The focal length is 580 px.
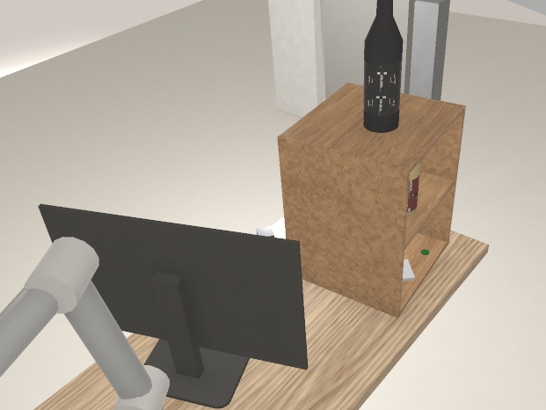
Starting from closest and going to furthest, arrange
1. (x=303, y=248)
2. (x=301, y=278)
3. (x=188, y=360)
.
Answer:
1. (x=301, y=278)
2. (x=188, y=360)
3. (x=303, y=248)

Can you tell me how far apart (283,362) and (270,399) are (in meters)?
0.094

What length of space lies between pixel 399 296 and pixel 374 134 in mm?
364

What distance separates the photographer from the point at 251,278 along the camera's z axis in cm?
103.8

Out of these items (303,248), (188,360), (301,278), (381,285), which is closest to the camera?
(301,278)

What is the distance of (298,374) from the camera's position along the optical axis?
1.229m

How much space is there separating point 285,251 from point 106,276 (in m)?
0.411

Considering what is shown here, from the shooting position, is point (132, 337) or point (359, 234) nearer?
point (359, 234)

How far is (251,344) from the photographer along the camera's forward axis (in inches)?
45.16

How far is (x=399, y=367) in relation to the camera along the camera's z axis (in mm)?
2269

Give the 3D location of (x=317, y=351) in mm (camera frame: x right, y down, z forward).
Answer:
(99, 322, 1275)

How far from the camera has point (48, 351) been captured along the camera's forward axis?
2.480m

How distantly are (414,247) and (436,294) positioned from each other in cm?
16.5

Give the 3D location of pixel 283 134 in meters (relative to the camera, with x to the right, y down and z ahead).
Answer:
(0.023, -0.154, 1.266)

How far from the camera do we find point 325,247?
135.3 centimetres

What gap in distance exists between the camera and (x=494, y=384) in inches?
85.55

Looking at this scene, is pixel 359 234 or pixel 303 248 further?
pixel 303 248

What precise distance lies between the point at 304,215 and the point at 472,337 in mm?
1363

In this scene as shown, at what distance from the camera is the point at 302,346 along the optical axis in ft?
3.612

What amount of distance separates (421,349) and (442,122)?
1.339 meters

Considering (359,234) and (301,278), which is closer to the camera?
(301,278)

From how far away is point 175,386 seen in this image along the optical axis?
1216 millimetres

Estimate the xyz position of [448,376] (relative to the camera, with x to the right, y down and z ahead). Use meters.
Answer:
(0.672, 0.653, 2.218)
